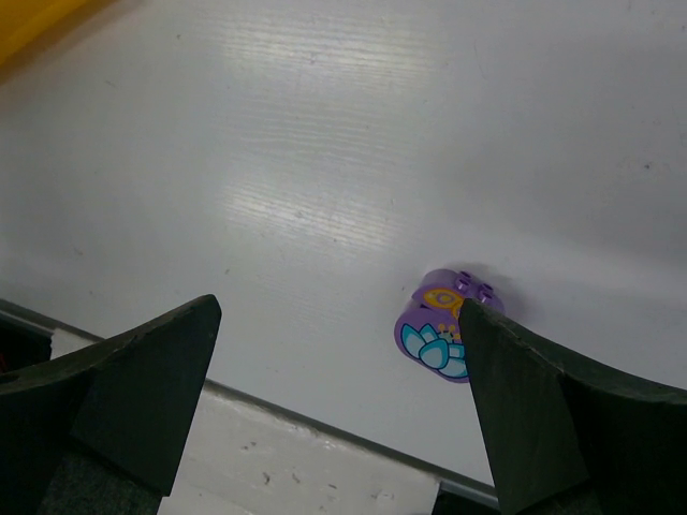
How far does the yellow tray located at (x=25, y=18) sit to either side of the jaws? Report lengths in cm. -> Maybe 23 centimetres to the left.
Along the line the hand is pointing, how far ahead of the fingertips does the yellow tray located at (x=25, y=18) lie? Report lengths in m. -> Roughly 0.24 metres ahead of the tips.
